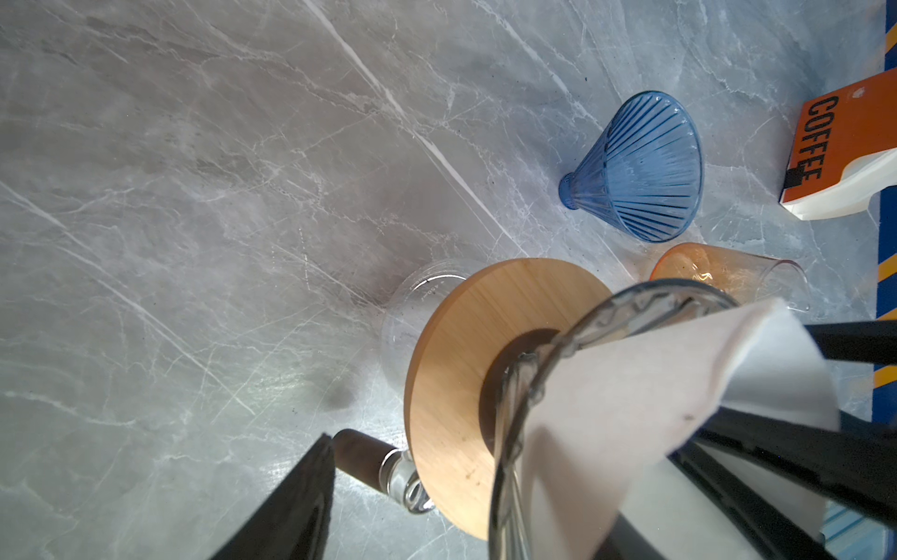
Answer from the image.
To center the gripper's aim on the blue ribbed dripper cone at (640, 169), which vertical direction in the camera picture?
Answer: Up
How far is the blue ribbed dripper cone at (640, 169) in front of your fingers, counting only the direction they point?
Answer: About 7.8 in
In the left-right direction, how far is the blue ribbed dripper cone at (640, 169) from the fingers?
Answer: Right by 6.6 in
